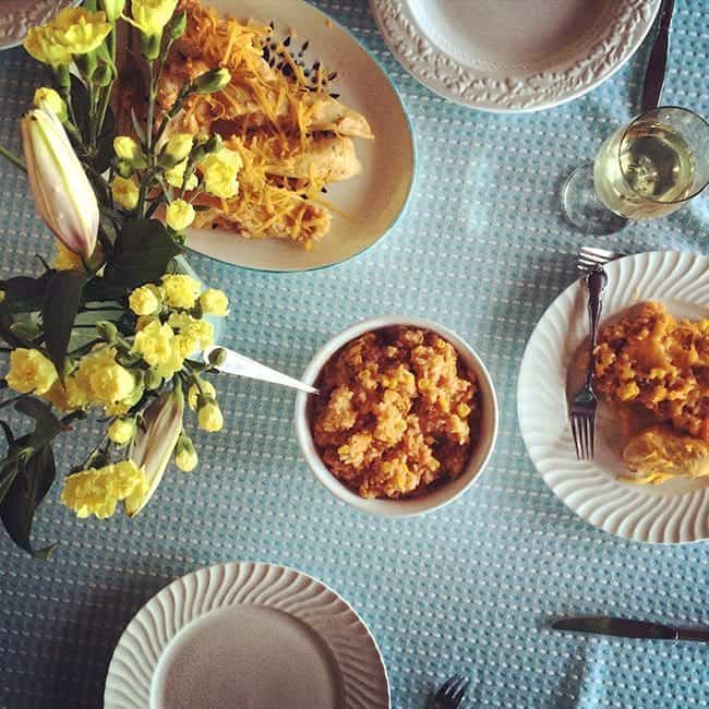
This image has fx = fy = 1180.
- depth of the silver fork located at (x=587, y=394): 105.3 centimetres
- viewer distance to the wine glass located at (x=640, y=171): 106.4 centimetres
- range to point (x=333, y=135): 103.8 centimetres
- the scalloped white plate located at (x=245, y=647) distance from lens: 108.8 centimetres
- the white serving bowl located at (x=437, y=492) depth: 102.0 centimetres
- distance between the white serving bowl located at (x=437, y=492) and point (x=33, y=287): 39.6 centimetres
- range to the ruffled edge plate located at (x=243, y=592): 107.4 centimetres
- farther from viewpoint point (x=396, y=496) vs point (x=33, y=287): point (x=396, y=496)
